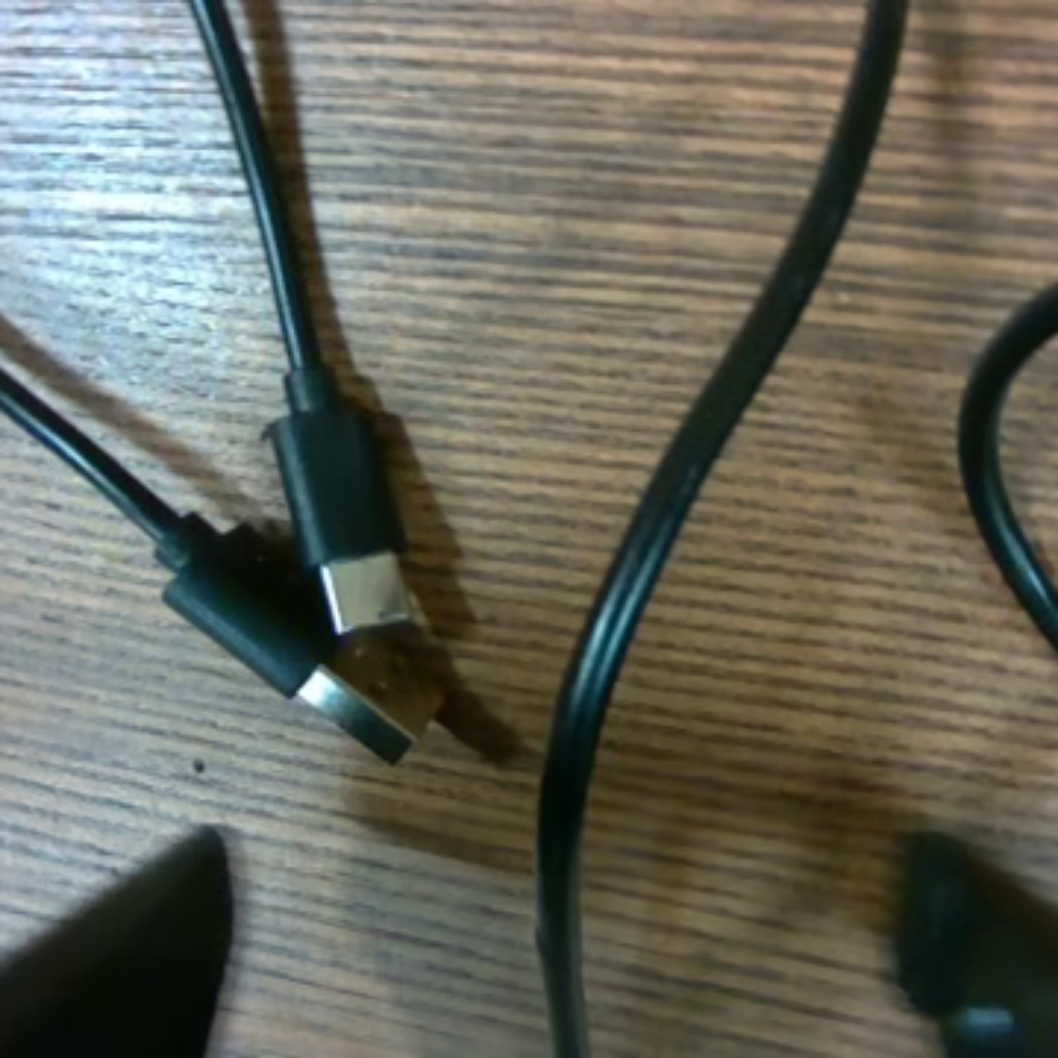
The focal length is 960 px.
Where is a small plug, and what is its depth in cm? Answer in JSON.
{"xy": [345, 524], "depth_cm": 9.6}
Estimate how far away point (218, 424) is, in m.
0.106
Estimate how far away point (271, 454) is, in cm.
10.6
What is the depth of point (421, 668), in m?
0.105
